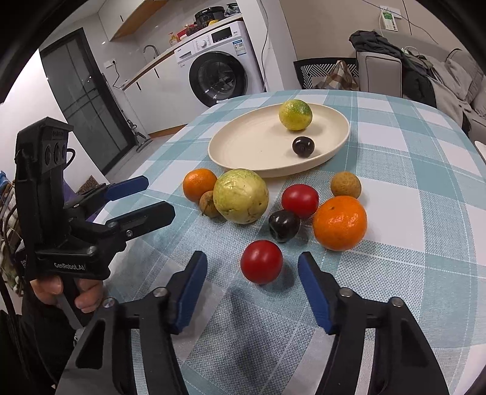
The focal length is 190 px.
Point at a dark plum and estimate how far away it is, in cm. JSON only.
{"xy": [302, 146], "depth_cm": 19.7}
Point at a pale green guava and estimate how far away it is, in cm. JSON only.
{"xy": [241, 196], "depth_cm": 14.0}
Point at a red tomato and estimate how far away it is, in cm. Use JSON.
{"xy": [261, 261], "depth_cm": 11.2}
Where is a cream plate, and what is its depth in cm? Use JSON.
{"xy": [243, 145], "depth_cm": 26.8}
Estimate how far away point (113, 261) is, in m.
0.195
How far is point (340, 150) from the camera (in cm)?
20.6
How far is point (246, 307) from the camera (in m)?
0.122
